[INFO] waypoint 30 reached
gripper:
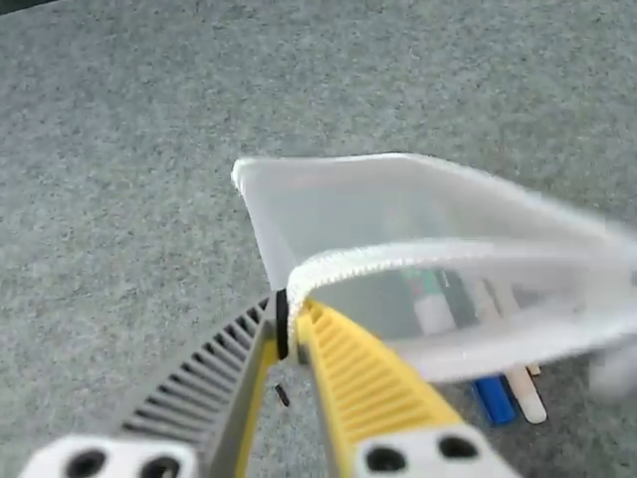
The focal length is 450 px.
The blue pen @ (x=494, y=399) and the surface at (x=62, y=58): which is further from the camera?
the surface at (x=62, y=58)

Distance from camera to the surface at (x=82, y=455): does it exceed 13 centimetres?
no

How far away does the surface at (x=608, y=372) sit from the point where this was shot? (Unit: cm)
25.8 centimetres

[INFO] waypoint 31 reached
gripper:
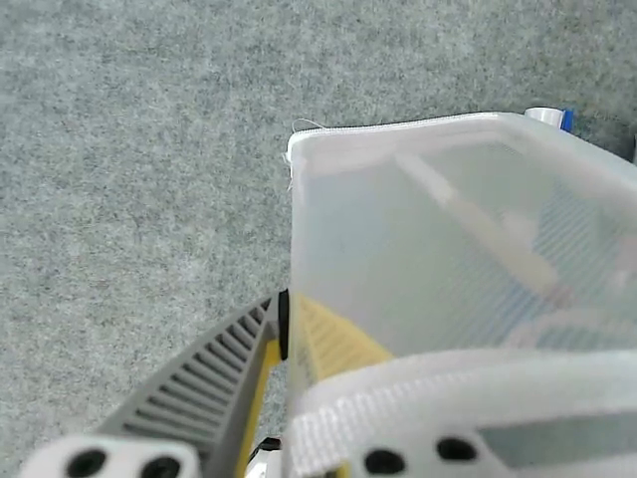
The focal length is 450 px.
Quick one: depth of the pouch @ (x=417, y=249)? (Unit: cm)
18.2 centimetres

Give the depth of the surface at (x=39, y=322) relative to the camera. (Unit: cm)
26.4 centimetres

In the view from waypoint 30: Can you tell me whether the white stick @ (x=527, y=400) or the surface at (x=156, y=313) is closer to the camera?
the white stick @ (x=527, y=400)

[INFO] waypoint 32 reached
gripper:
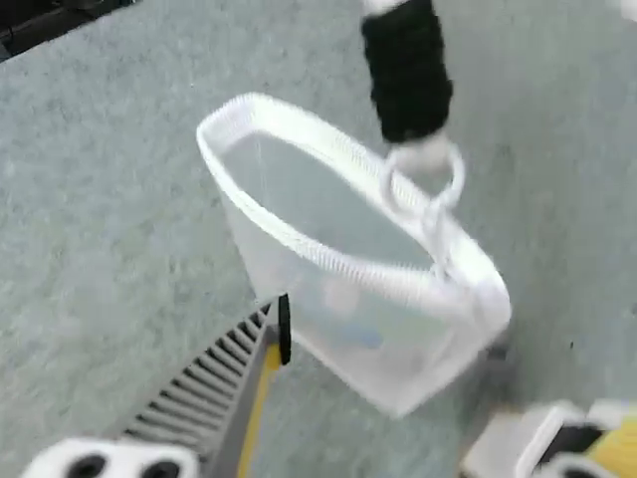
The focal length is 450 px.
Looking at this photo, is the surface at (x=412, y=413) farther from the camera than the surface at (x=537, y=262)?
no

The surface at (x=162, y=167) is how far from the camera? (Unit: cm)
39.6 centimetres

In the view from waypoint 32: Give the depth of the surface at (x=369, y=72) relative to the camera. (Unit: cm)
47.0 centimetres

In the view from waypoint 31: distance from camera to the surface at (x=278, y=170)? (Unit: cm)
25.5 centimetres

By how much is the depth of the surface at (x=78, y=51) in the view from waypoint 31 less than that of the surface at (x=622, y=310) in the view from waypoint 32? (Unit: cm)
14.3 centimetres

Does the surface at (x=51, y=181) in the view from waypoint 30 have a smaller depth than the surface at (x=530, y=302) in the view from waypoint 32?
yes

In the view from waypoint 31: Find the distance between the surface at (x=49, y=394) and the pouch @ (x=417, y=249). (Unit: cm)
23.5 centimetres

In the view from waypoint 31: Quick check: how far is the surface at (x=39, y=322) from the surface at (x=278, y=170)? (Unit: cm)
16.5 centimetres

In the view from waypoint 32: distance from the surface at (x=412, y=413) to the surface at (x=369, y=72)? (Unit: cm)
32.8 centimetres

